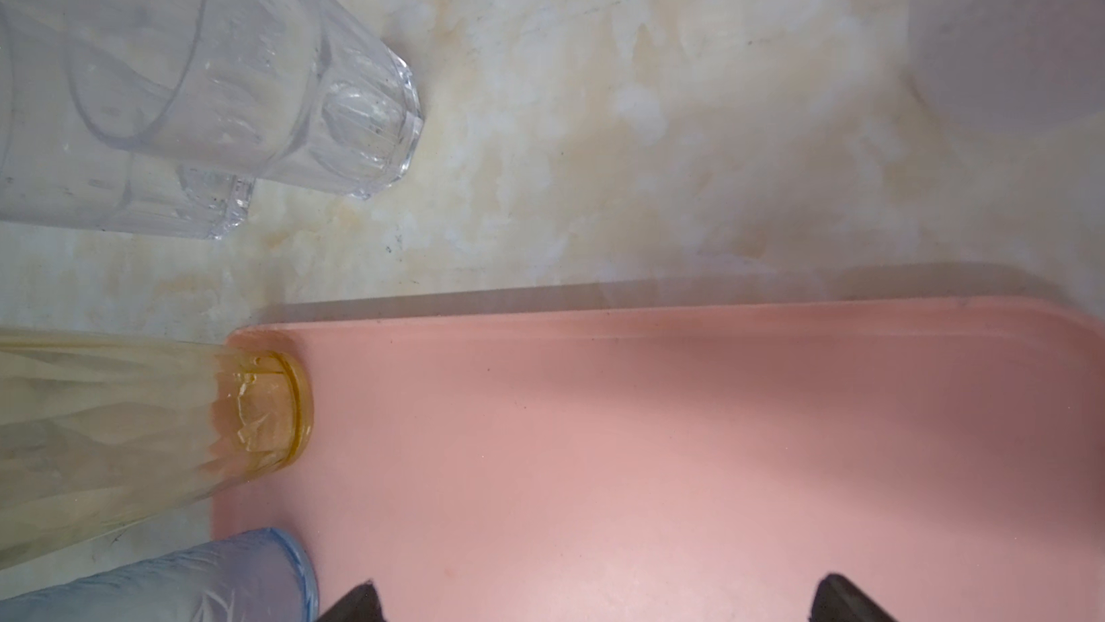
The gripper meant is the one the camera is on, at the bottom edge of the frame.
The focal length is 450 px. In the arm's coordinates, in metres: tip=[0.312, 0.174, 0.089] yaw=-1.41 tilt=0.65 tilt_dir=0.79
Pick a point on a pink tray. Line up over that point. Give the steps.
Pink tray: at (596, 489)
Spot straight below the gripper: (677, 504)
Error right in the image: about -0.032 m
Error up in the image: about 0.001 m
Image right, in the arm's axes = (cos(yaw), sin(yaw)) = (cos(-1.41), sin(-1.41)) = (0.160, -0.987)
Image up, in the arm's axes = (-sin(yaw), cos(yaw)) = (0.987, 0.160)
Move = error right * image right + error up * image up = -0.032 * (0.160, -0.987) + 0.001 * (0.987, 0.160) = (-0.004, 0.032) m
New position = tip + move = (0.312, 0.174) + (-0.004, 0.032) = (0.308, 0.206) m
Length of the move = sqrt((-0.004)^2 + 0.032^2) = 0.032 m
Lined up before the move (within 0.02 m)? 0.032 >= 0.02, so no
